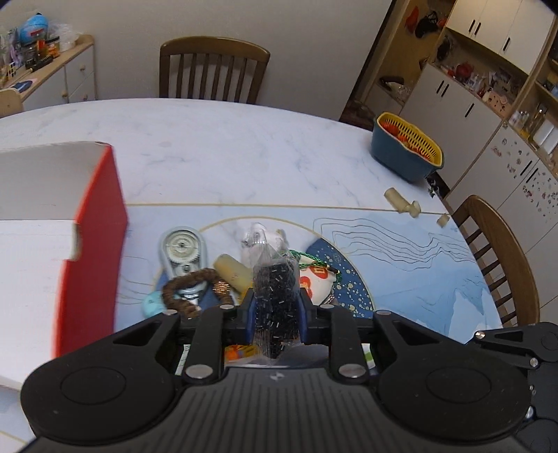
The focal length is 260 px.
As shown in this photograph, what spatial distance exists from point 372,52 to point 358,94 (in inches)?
22.39

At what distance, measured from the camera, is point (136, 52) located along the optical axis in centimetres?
78.9

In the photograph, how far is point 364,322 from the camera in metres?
0.095

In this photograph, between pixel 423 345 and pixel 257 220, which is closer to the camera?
pixel 423 345

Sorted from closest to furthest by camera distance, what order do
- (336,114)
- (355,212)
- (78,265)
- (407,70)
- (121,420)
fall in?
(121,420), (78,265), (355,212), (336,114), (407,70)

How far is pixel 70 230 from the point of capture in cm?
23.6

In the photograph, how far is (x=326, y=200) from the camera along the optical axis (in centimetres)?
38.4

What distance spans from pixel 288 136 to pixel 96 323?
0.432 meters

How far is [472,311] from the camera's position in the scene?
326mm

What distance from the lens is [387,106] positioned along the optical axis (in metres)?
2.382

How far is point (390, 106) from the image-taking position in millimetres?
2347

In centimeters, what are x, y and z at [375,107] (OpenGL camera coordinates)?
(112.7, 141.3, -256.6)

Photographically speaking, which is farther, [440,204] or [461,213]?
[461,213]

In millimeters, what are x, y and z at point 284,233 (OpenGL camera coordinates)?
(11, -1, -323)

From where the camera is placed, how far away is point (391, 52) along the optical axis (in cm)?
216.8

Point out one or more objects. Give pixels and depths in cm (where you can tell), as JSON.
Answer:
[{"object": "brown bead bracelet", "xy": [185, 289]}, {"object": "red box", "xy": [91, 244], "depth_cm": 16.0}, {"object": "grey correction-tape dispenser", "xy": [183, 249], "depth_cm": 25.7}]

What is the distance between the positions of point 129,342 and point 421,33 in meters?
3.316

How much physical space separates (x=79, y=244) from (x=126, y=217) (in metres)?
0.126
